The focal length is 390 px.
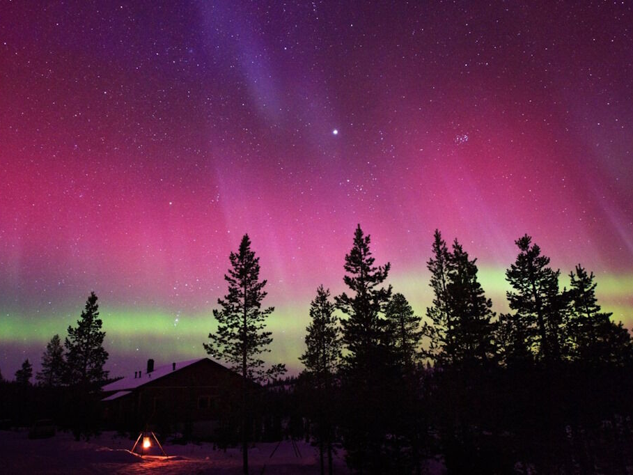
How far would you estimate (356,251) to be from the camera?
2974 cm

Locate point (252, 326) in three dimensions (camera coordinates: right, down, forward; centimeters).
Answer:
(-474, 667, 2850)

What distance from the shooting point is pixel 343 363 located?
29.3 metres

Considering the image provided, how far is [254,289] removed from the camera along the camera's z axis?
1154 inches

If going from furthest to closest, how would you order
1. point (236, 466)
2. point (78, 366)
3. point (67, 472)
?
point (78, 366) → point (236, 466) → point (67, 472)

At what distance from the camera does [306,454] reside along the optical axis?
35869 mm

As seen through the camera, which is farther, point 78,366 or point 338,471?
point 78,366

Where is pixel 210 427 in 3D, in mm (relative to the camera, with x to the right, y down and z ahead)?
(-13021, 23422, 47260)

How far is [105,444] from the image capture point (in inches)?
1423

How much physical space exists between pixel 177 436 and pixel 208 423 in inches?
166

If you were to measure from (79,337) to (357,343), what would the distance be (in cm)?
3323

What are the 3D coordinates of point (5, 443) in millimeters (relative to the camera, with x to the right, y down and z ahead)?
(-27517, 18280, 33346)

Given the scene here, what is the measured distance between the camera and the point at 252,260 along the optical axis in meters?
30.0

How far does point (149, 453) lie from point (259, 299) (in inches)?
632

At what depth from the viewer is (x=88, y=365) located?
4165cm

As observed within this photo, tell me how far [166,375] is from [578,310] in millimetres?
45260

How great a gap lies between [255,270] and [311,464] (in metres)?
15.3

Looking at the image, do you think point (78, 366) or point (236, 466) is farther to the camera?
point (78, 366)

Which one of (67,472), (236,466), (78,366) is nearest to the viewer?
(67,472)

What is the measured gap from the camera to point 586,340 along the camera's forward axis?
101 feet

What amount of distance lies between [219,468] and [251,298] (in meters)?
11.1

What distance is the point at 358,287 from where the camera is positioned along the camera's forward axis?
2869 cm
